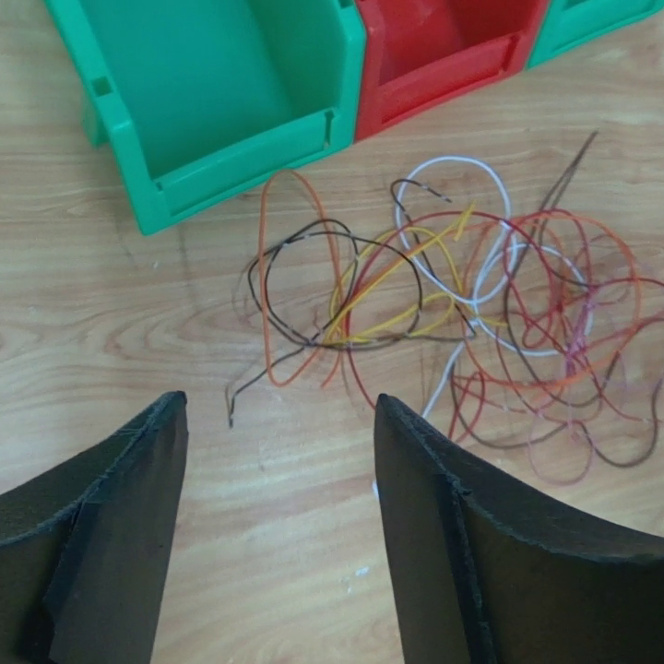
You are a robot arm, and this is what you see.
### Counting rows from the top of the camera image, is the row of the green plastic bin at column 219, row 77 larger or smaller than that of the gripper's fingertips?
smaller

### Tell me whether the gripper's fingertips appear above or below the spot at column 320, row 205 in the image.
below

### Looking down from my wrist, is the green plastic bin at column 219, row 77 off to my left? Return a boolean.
true

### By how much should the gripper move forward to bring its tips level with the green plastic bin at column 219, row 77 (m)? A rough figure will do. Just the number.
0.23

